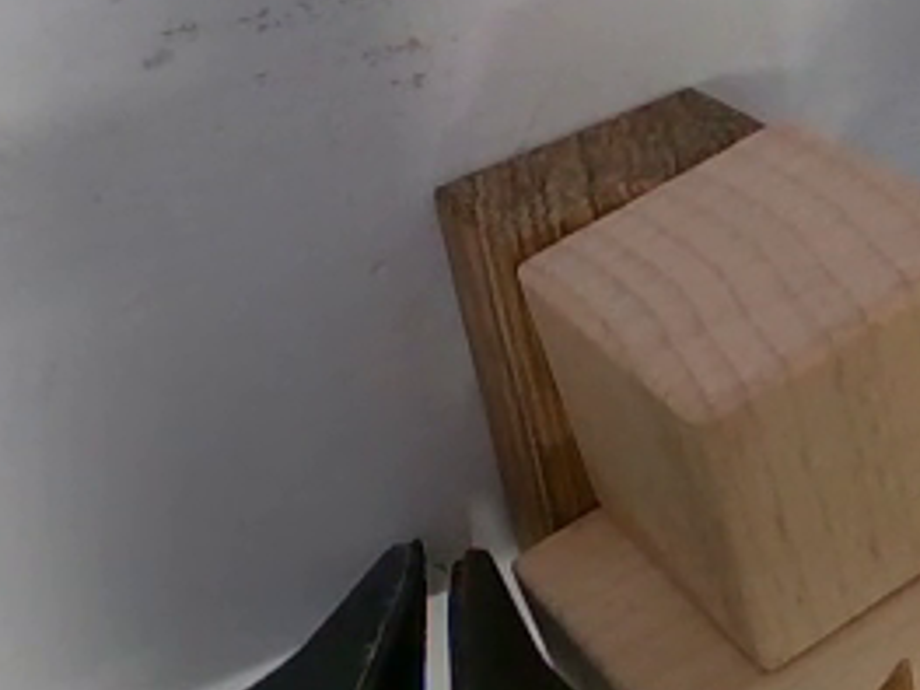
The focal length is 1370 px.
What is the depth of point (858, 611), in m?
0.115
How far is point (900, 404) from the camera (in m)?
0.106
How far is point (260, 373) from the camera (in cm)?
13.2
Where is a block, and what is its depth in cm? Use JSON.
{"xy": [781, 337], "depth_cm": 10.2}
